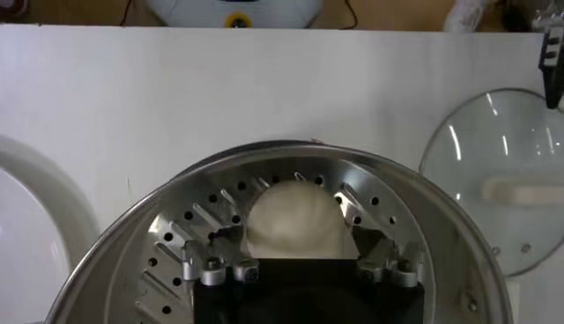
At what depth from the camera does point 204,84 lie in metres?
0.361

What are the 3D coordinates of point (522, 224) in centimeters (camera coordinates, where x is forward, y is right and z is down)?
(44.0, 36.4, 9.4)

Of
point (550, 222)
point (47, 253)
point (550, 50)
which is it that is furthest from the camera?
point (550, 222)

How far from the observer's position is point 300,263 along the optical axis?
161 millimetres

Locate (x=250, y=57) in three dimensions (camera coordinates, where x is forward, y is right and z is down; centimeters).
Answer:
(36.9, -4.4, -13.5)

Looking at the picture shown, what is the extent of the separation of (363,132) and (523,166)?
262 millimetres

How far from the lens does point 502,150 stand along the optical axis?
0.427 m

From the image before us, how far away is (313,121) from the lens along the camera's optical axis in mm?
386

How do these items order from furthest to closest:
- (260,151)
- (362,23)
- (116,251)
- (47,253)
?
(362,23) → (47,253) → (116,251) → (260,151)

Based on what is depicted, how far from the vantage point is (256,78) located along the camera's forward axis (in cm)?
37.1

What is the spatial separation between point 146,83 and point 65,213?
18.4 centimetres

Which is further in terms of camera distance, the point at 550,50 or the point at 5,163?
the point at 5,163

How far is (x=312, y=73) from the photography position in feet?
1.255

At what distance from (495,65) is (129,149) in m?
0.523

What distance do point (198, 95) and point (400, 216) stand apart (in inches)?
10.62

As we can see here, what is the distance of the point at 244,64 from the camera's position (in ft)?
1.208

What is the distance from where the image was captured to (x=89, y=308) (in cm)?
18.2

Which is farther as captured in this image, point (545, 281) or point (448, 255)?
point (545, 281)

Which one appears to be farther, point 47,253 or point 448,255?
point 47,253

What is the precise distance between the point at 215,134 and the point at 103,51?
16.1cm

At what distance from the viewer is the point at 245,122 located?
372mm

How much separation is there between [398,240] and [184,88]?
0.296 m

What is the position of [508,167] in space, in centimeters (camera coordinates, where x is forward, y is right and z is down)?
(43.1, 33.7, 0.7)
